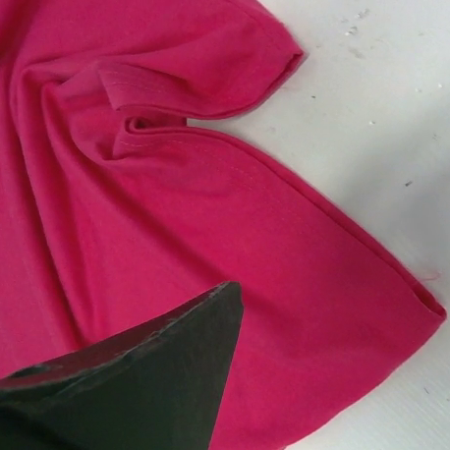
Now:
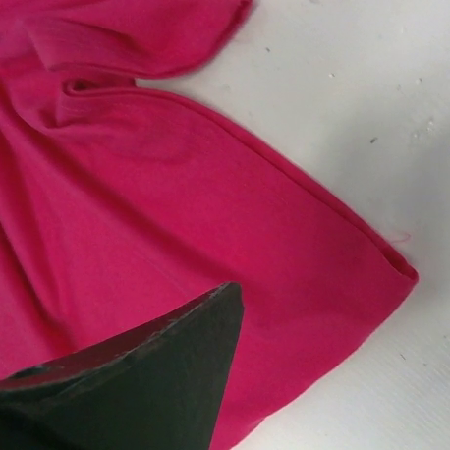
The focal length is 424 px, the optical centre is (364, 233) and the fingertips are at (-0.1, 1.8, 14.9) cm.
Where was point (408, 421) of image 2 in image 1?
out of view
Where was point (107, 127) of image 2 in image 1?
[158, 161]
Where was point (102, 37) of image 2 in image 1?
[162, 81]
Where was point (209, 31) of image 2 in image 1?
[261, 79]
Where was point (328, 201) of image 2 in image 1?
[362, 239]
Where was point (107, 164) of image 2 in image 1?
[154, 195]
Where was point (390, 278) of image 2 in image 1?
[419, 313]
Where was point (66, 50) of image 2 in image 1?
[131, 92]
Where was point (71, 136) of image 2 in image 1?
[123, 167]
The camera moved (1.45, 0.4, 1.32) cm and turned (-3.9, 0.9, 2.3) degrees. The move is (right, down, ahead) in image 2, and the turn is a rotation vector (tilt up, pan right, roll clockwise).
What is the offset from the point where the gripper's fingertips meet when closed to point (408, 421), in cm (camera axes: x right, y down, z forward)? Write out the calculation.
In image 1: out of view, so can't triangulate
Depth ≈ 25.3 cm
Right of the camera ≈ 2.6 cm
Down from the camera ≈ 11.4 cm
From the fingertips = (right, down, depth) − fingertips = (2.6, 11.4, 25.3) − (-0.1, 1.8, 14.9) = (2.7, 9.6, 10.4) cm
Between the fingers? no
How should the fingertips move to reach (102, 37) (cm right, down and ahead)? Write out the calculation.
In image 1: (162, 81)
Lens distortion: small
Corrected for the turn = (162, 81) rotated by (3.9, -0.9, -2.3) degrees = (141, 55)
Shift in x = 141 − 102 = 39 px
Pixels from centre = 141 − 364 = -223 px
Depth = (focal length × move right − pixels from centre × move ahead) ÷ shift = (424 × 1.45 − (-223) × 1.32) ÷ 39 = (614.8 − (-294.36)) ÷ 39 = 909.16 ÷ 39 = 23.3 cm
Right of the camera = (x − centre x) × depth ÷ focal length = (102 − 364) × 23.3 ÷ 424 = -14.4 cm
Down from the camera = (y − centre y) × depth ÷ focal length = (37 − 233) × 23.3 ÷ 424 = -10.8 cm
From the fingertips = (right, down, depth) − fingertips = (-14.4, -10.8, 23.3) − (-0.1, 1.8, 14.9) = (-14.3, -12.6, 8.4) cm
Between the fingers? no
